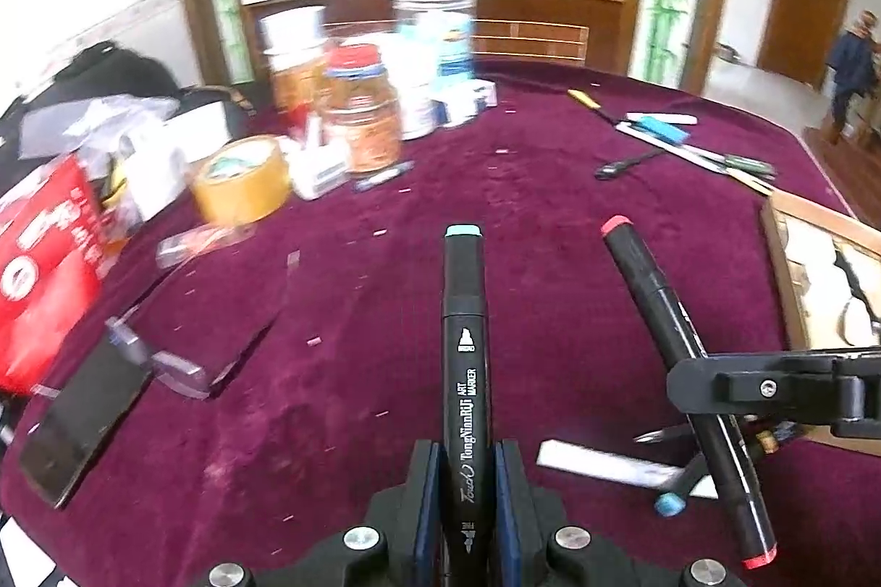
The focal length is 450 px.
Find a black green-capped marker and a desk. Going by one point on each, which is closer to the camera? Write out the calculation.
Black green-capped marker: pixel (463, 397), depth ≈ 12.2 cm
Desk: pixel (357, 368), depth ≈ 30.4 cm
Comparison: 12.2 < 30.4
Closer to the camera: black green-capped marker
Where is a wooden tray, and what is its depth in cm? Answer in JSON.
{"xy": [784, 266], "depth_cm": 34.4}
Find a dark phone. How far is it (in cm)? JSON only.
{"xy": [85, 411], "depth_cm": 25.7}
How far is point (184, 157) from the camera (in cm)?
83.3
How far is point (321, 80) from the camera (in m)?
0.393
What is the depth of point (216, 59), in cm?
128.1
